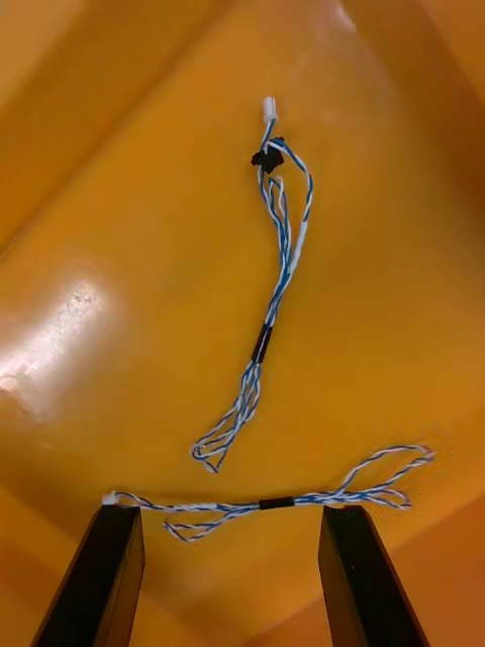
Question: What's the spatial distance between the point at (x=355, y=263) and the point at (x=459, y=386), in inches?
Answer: 3.4 in.

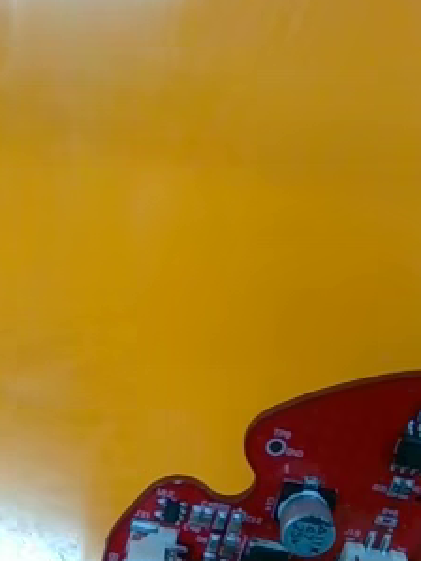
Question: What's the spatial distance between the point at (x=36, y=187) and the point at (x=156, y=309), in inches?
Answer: 1.5 in.

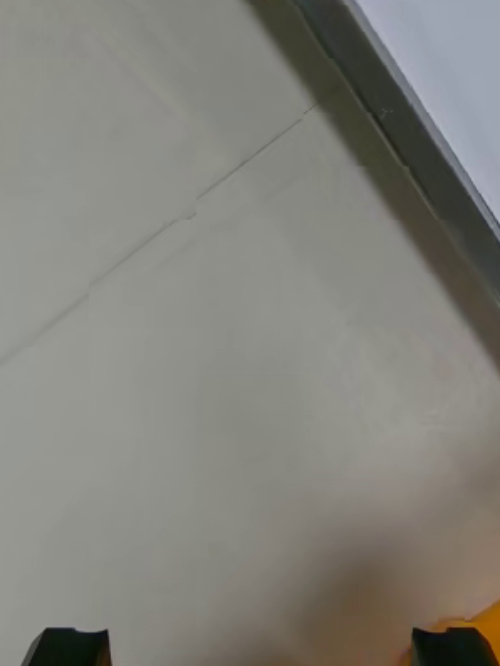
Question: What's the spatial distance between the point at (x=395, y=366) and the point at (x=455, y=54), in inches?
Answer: 4.4 in.

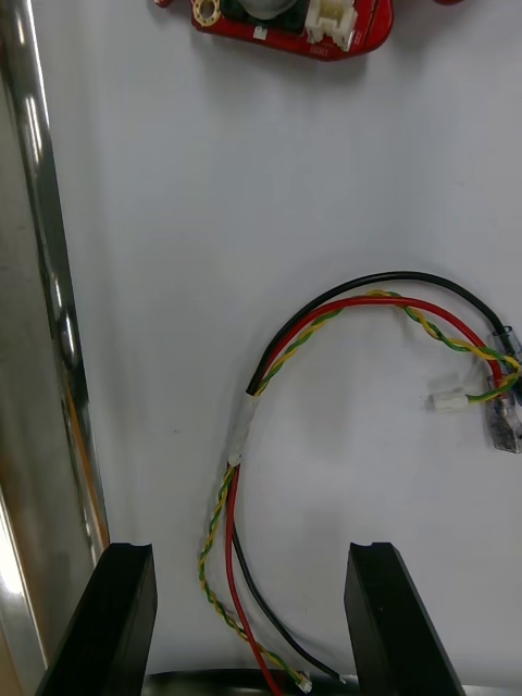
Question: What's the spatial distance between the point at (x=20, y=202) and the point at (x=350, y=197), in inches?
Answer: 3.0 in.

